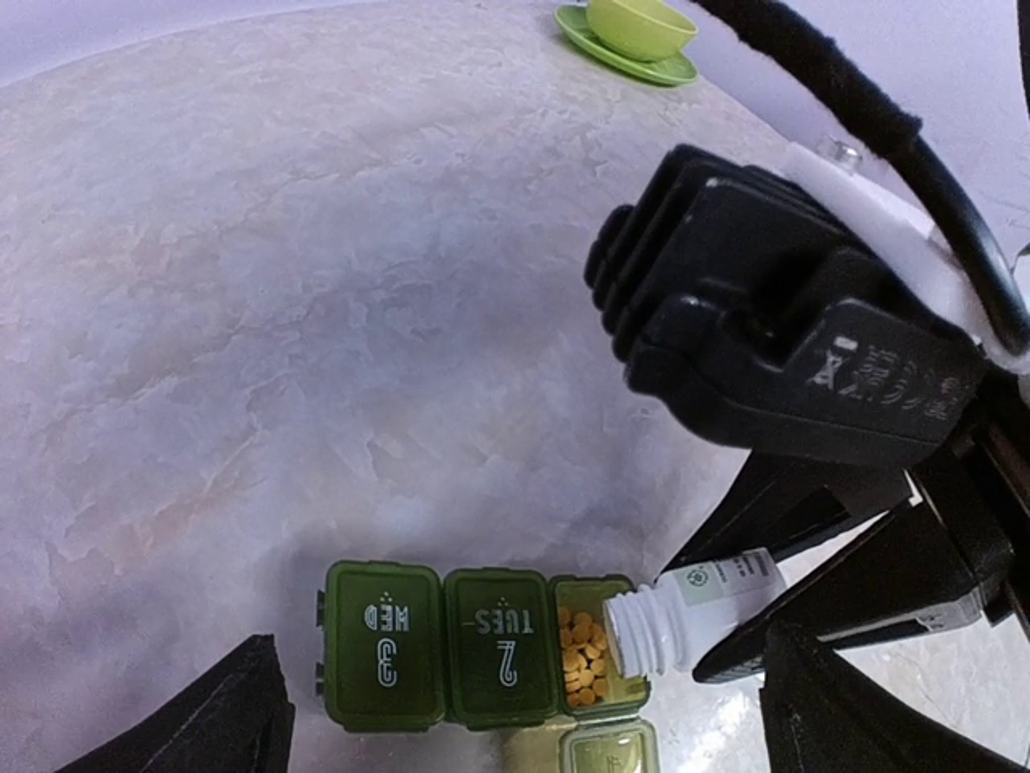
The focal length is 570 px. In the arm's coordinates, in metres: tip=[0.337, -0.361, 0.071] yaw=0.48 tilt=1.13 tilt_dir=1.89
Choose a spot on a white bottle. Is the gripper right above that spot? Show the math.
White bottle: at (663, 627)
Going straight down, the gripper lands at: (475, 690)
Error right in the image ≈ 0.043 m
Error up in the image ≈ 0.014 m
Image right, in the arm's axes = (cos(yaw), sin(yaw)) = (cos(0.48), sin(0.48)) = (0.887, 0.462)
Image up, in the arm's axes = (-sin(yaw), cos(yaw)) = (-0.462, 0.887)
Move = error right × image right + error up × image up = 0.043 × (0.887, 0.462) + 0.014 × (-0.462, 0.887) = (0.032, 0.032) m
Goal = tip + move = (0.337, -0.361) + (0.032, 0.032) = (0.369, -0.329) m
Length of the move = √(0.032² + 0.032²) = 0.045 m
Lined up (within 0.02 m)? 0.045 ≥ 0.02, so no
